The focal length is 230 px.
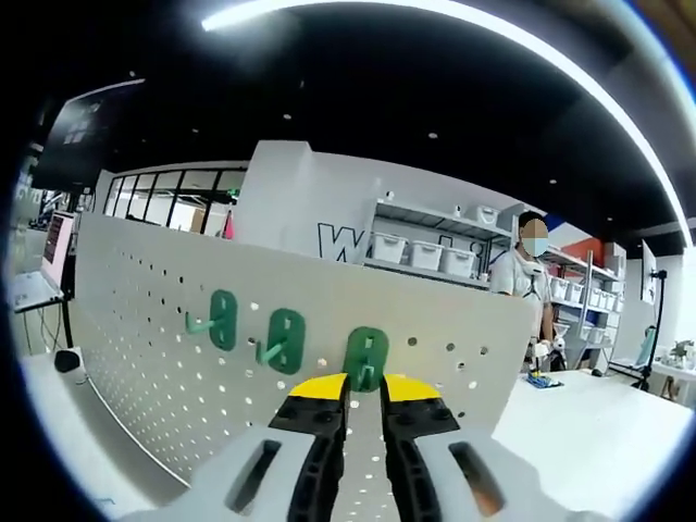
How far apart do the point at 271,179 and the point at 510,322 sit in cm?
284.5

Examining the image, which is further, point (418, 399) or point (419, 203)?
point (419, 203)

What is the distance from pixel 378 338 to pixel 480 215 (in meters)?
2.462

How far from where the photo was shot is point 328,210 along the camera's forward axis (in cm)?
251.3

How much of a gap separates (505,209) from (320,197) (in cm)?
233.8

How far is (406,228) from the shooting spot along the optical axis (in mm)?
2443

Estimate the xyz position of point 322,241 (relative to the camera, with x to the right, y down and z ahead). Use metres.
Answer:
(-0.421, -0.272, 2.489)

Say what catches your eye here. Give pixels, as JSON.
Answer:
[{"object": "person", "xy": [525, 289]}, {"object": "monitor", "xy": [53, 256]}]

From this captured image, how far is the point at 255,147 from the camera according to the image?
274.7 cm

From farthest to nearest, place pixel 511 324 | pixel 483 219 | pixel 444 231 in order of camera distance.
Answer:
pixel 444 231 > pixel 483 219 > pixel 511 324

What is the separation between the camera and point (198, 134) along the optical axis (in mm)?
2328

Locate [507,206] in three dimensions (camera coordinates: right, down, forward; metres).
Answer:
(1.930, -0.802, 2.518)

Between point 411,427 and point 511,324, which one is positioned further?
point 511,324

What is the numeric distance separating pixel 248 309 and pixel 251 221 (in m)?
2.653

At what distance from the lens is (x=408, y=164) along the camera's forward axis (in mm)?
2657

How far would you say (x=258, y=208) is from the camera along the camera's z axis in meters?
2.449

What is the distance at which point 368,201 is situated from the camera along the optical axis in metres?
2.523

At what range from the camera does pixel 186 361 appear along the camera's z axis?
0.140 meters
